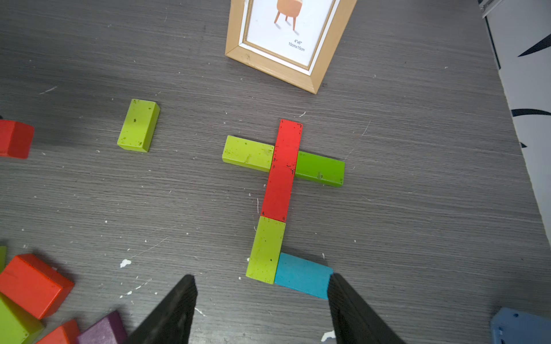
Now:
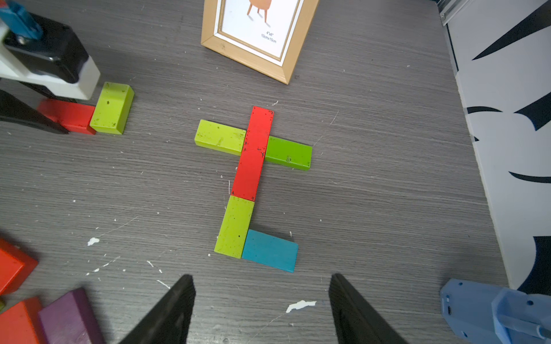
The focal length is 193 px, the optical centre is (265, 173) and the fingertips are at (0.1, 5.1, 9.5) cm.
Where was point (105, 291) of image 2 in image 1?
[138, 314]
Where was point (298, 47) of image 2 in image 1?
[329, 55]
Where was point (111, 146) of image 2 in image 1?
[139, 164]
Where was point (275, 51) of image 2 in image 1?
[303, 59]
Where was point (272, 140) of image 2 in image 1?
[302, 156]
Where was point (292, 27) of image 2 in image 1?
[323, 35]
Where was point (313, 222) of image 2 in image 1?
[347, 243]
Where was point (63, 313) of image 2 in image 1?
[100, 338]
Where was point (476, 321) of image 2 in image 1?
out of view
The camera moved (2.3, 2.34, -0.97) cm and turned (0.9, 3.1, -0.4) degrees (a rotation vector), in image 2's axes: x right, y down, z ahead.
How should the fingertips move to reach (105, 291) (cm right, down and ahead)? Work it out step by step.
Same point in image 1: (138, 314)
Lens distortion: small
Without the rotation = (138, 314) rotated by (-0.9, -3.1, 0.4) degrees = (120, 323)
Parallax in y = 323 − 291 = 32 px
Pixels from centre = 323 − 173 = 150 px
Depth = (focal length × move down − pixels from centre × move ahead) ÷ parallax = (193 × 2.34 − 150 × (-0.97)) ÷ 32 = (451.62 − (-145.5)) ÷ 32 = 597.12 ÷ 32 = 18.7 cm
Right of the camera ≈ -15.5 cm
Down from the camera ≈ 10.7 cm
From the fingertips = (right, down, depth) − fingertips = (-15.5, 10.7, 18.7) − (0.1, 5.1, 9.5) = (-15.6, 5.6, 9.2) cm
Between the fingers? no
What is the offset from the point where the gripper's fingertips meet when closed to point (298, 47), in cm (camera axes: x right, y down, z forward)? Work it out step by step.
Same point in image 1: (329, 55)
Lens distortion: small
Without the rotation = (329, 55) rotated by (-0.9, -3.1, 0.4) degrees = (318, 61)
Parallax in x = 318 − 298 = 20 px
Pixels from centre = 318 − 265 = 53 px
Depth = (focal length × move right − pixels from centre × move ahead) ÷ parallax = (193 × 2.3 − 53 × (-0.97)) ÷ 20 = (443.9 − (-51.41)) ÷ 20 = 495.31 ÷ 20 = 24.8 cm
Right of the camera ≈ 4.3 cm
Down from the camera ≈ -15.2 cm
From the fingertips = (right, down, depth) − fingertips = (4.3, -15.2, 24.8) − (0.1, 5.1, 9.5) = (4.2, -20.3, 15.3) cm
Between the fingers? no
